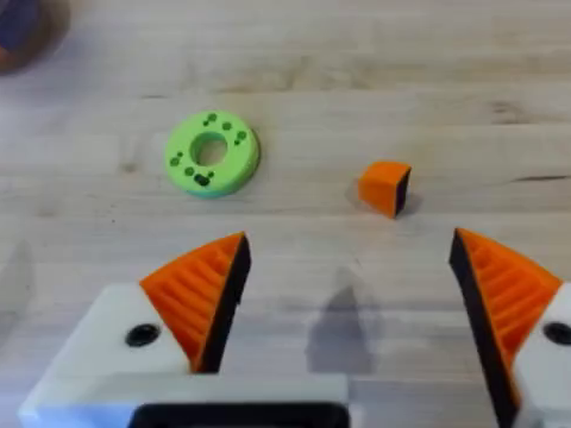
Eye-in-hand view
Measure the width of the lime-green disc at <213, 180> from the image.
4 in
